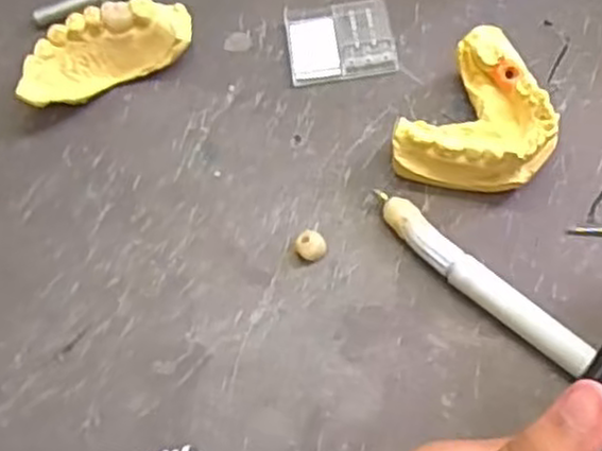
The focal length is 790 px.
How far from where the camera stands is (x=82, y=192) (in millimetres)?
317

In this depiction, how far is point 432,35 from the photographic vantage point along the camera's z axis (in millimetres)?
326

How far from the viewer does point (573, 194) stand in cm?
29.2

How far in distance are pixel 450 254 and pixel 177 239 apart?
0.336ft

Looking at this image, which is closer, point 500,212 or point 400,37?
point 500,212

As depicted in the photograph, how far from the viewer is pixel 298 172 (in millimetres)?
309

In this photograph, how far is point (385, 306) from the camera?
0.932 feet

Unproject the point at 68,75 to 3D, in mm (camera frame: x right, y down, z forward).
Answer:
(-92, -60, 323)

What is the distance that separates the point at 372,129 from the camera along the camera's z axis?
314 mm

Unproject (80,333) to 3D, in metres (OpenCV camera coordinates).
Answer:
(-0.078, 0.038, 0.294)

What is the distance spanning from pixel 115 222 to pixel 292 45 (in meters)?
0.101

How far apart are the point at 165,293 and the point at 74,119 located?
86 millimetres

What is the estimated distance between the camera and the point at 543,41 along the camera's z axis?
31.7 cm

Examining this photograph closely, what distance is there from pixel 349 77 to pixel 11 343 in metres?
0.161

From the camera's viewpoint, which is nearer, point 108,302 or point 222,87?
point 108,302

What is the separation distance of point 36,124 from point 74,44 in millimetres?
37

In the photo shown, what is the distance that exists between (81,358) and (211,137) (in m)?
0.096

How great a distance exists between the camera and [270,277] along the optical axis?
11.56 inches

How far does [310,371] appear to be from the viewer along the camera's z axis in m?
0.279

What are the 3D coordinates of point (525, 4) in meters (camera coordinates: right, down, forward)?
(0.095, -0.094, 0.326)
